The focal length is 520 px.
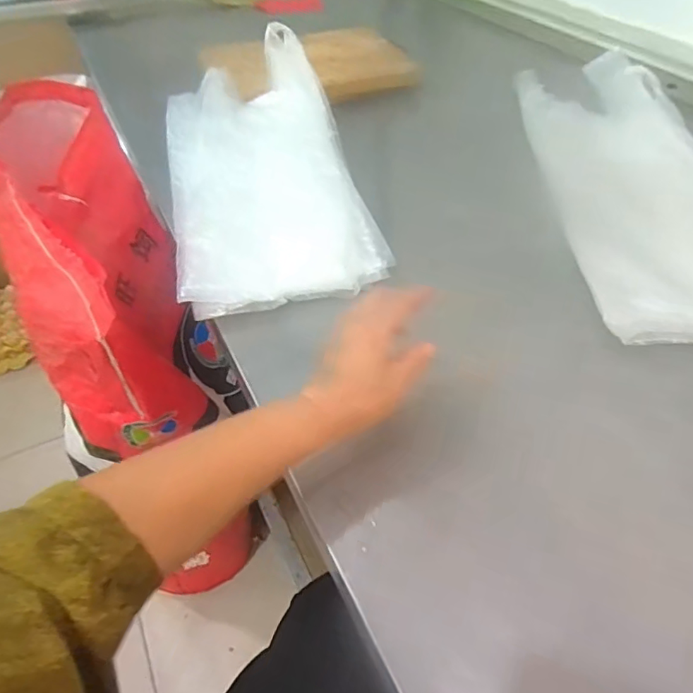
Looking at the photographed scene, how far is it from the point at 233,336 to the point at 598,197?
487mm

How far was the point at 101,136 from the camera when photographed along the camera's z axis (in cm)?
71.5

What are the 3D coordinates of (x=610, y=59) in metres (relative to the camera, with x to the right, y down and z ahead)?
(0.497, -0.539, 0.971)

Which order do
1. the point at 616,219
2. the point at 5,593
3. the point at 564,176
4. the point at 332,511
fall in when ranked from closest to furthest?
the point at 5,593, the point at 332,511, the point at 616,219, the point at 564,176

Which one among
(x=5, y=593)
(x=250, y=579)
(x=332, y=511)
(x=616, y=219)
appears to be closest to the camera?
(x=5, y=593)

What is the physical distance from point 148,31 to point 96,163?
979mm

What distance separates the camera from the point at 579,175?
2.308 feet

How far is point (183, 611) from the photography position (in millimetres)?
1095

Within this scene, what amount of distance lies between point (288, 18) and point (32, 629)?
159.7 centimetres

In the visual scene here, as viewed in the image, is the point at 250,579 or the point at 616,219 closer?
the point at 616,219

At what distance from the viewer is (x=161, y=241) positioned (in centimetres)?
78.5

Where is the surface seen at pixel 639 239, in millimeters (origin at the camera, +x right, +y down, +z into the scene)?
(339, -124, 597)

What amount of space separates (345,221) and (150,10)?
3.928 feet

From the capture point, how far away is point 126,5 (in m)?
1.367

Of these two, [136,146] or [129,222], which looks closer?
[129,222]

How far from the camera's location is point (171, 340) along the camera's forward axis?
798mm

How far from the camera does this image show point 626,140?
796 mm

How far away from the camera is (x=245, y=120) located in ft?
2.657

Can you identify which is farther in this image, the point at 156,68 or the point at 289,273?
the point at 156,68

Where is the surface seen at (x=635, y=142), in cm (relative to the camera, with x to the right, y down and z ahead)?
(44.0, -31.1, 78.7)

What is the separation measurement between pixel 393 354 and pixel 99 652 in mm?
255

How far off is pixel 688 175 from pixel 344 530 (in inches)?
26.72

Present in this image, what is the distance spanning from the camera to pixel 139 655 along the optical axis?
3.426ft
